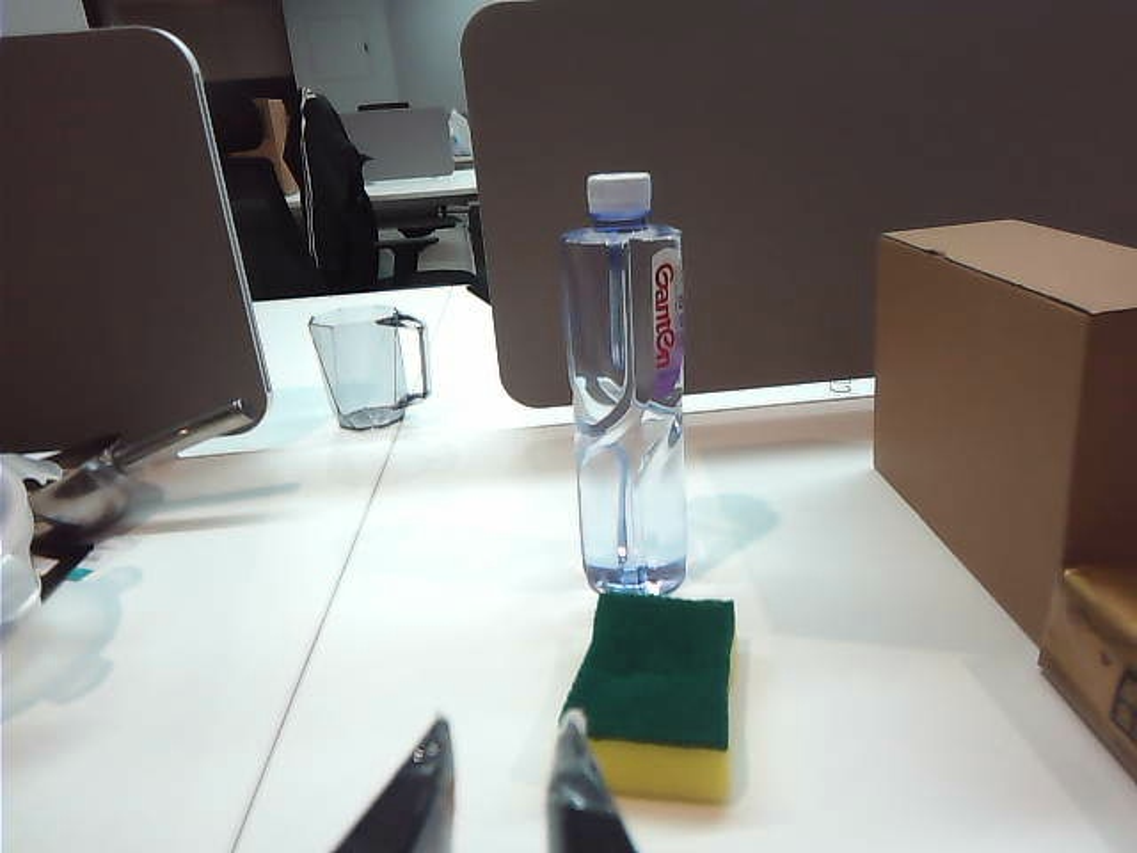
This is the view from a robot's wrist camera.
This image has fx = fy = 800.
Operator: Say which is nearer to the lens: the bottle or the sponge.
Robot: The sponge.
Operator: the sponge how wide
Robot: 6.9 cm.
